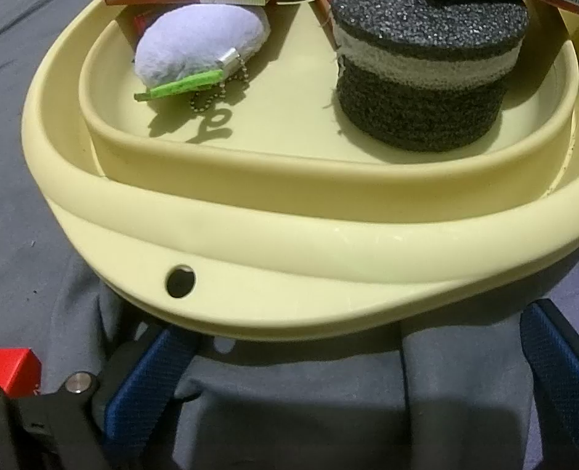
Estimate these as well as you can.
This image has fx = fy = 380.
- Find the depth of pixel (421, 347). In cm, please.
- Roughly 9.1 centimeters.
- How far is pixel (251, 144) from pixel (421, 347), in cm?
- Best guess: 8.6 centimeters.
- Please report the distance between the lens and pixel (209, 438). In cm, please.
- It's about 9.6 centimeters away.
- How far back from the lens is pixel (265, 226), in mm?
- 72 millimeters, roughly.
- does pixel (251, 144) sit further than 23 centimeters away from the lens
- No.
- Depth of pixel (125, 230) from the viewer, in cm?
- I'd say 8.1 centimeters.
